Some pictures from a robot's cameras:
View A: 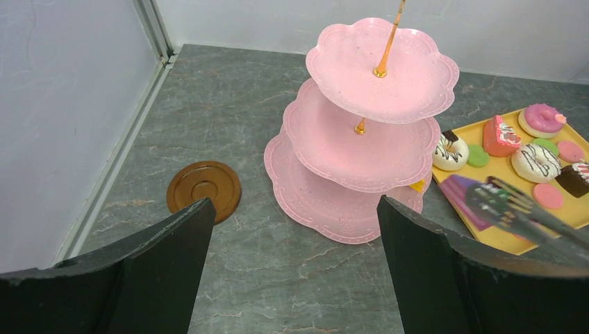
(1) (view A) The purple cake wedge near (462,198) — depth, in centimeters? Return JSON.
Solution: {"answer_cm": 36.5}
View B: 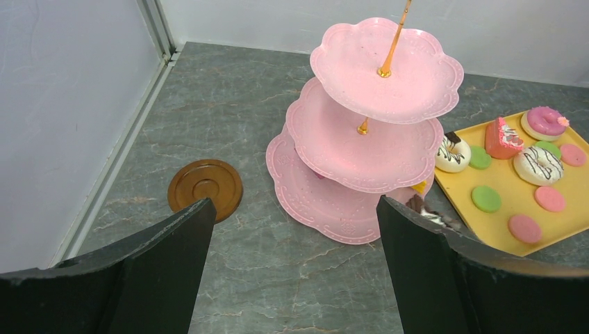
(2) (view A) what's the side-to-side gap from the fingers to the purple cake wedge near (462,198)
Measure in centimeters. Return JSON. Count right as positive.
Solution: {"right_cm": 20.1}
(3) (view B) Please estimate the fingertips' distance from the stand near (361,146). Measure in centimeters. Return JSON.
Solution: {"answer_cm": 26.0}
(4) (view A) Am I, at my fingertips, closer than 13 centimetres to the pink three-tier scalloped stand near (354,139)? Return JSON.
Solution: {"answer": false}
